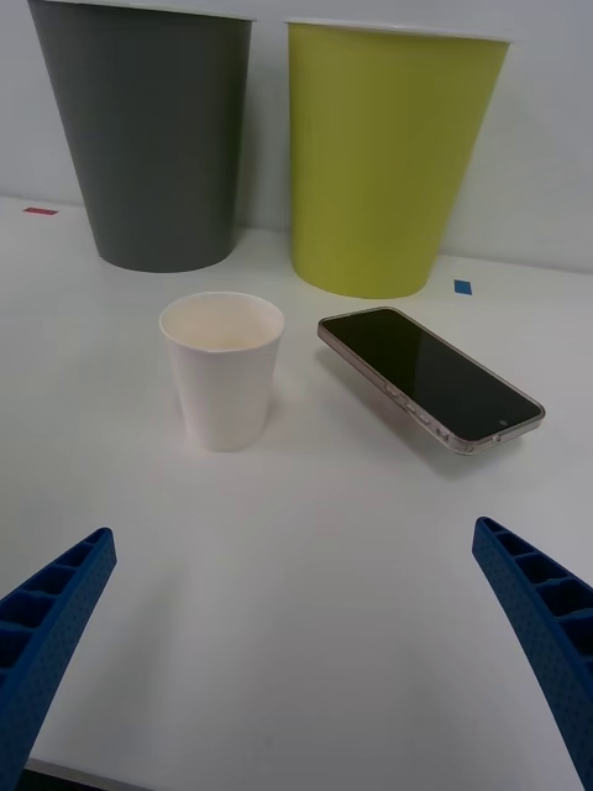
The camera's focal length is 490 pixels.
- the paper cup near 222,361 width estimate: 6 cm
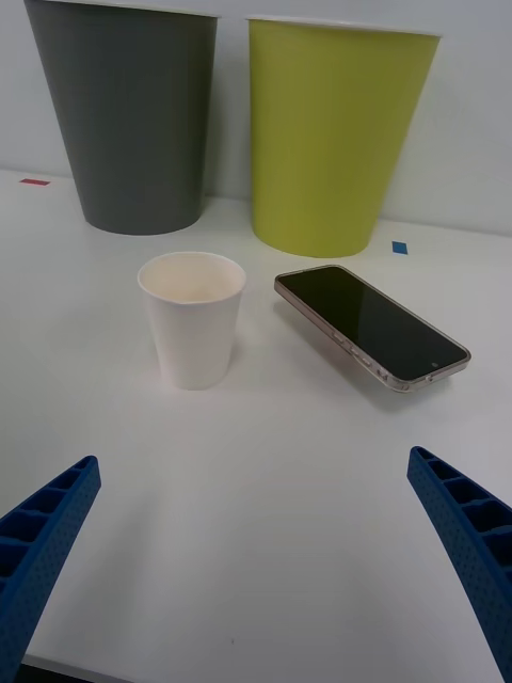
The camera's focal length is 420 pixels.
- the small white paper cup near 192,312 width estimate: 6 cm
